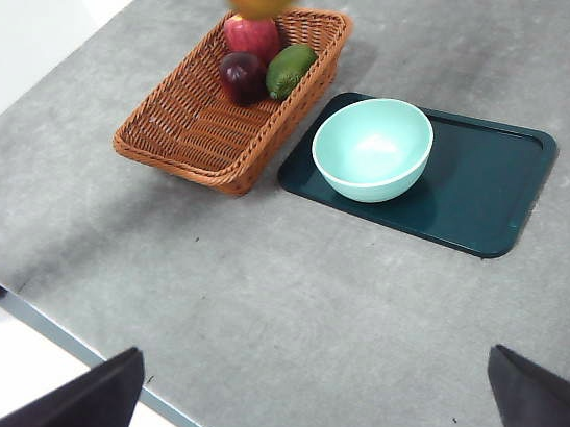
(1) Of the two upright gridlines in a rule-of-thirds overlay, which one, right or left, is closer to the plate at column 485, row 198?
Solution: right
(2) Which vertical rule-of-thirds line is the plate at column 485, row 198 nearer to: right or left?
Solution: right
